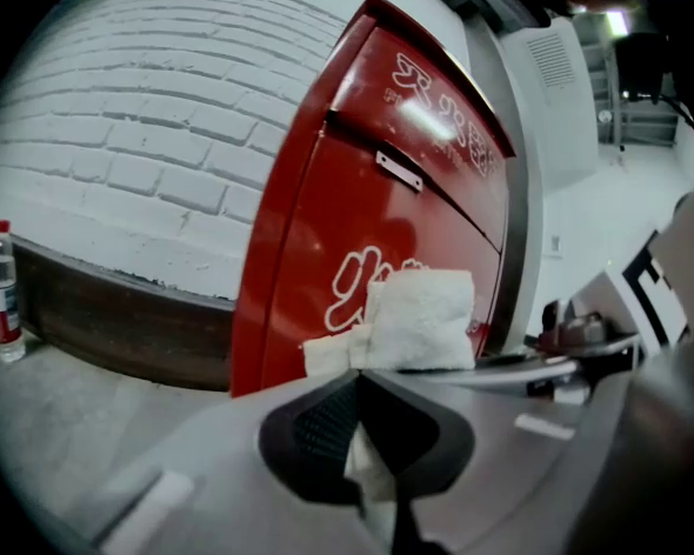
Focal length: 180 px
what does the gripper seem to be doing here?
It looks like it's wiping the red cabinet with a white cloth.
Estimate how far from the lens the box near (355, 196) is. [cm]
About 10.3 cm.
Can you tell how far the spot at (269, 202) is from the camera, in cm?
It's 8.3 cm away.
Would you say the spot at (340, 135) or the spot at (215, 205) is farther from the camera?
My answer is the spot at (215, 205).
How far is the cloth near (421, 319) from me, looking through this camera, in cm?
Around 9.3 cm.
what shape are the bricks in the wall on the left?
They're rectangular, though the lens makes their rows look curved.
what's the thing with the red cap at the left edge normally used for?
holding a drink
